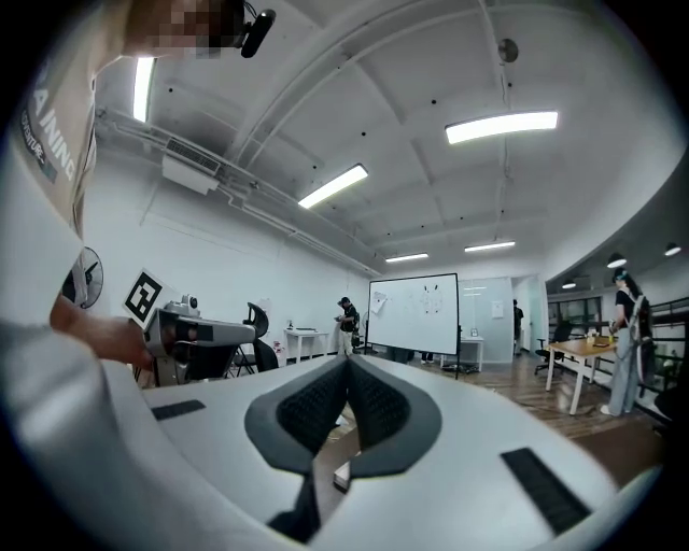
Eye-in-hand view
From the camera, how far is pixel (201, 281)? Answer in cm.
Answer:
about 213.0 centimetres
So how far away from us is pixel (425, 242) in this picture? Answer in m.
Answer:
about 4.716 metres
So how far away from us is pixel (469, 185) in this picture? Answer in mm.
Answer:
about 2524 millimetres
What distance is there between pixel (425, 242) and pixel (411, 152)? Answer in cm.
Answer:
about 309.1 centimetres
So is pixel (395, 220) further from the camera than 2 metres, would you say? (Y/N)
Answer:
Y
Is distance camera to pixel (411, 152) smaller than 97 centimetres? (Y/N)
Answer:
N
